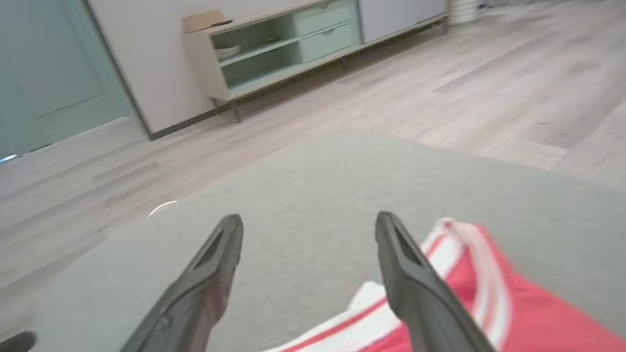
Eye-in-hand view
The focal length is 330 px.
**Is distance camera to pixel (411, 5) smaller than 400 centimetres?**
Yes.

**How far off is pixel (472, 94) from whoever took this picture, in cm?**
151.7 centimetres.

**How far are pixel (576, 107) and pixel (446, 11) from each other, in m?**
1.786 metres.

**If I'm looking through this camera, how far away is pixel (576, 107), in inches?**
47.3 inches.

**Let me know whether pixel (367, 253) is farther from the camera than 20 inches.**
No.

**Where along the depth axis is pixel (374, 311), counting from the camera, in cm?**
20.7 centimetres.

